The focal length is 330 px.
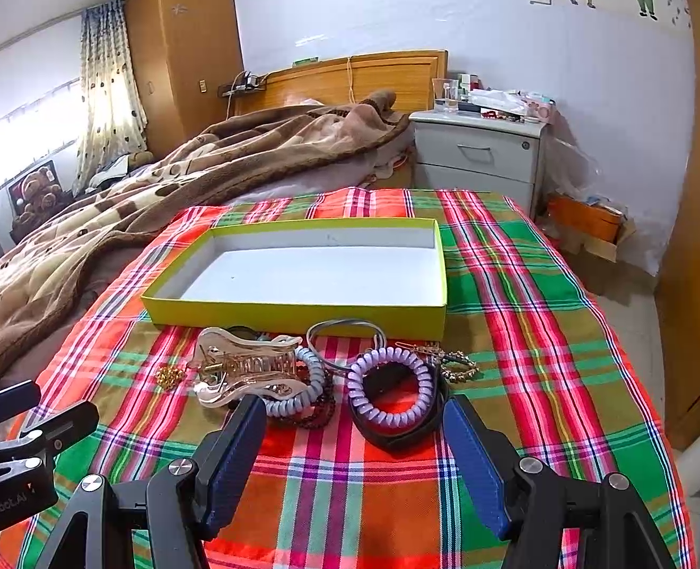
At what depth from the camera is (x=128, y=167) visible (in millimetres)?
1924

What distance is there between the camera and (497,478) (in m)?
0.065

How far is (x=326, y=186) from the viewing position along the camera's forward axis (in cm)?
78.4

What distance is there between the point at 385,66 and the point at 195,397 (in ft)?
4.953

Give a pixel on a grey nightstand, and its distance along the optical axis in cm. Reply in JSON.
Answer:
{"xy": [480, 159], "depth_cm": 86.9}

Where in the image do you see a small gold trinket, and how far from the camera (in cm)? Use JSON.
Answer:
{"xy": [169, 375], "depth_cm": 23.5}

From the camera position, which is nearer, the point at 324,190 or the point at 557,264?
the point at 557,264

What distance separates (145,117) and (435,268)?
2.707 meters

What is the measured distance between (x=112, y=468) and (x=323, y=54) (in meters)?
1.942

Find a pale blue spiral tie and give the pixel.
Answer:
[315, 382]

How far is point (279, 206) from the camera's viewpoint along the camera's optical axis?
497 millimetres

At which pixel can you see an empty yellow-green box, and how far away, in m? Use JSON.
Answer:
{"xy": [297, 314], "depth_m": 0.244}

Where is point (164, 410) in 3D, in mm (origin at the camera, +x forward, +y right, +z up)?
(206, -143, -93)

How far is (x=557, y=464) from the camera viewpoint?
5.58 inches

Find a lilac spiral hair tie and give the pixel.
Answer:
(391,387)

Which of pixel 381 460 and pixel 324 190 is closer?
pixel 381 460

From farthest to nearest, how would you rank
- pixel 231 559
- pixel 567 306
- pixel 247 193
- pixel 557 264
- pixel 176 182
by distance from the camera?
pixel 176 182 > pixel 247 193 > pixel 557 264 > pixel 567 306 > pixel 231 559

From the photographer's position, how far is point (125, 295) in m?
0.352

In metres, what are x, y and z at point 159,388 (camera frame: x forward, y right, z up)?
(0.224, -0.156, -0.081)

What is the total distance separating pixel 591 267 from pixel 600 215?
24.2 centimetres

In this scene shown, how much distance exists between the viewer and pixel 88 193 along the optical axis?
1.669 metres

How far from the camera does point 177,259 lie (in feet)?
1.096
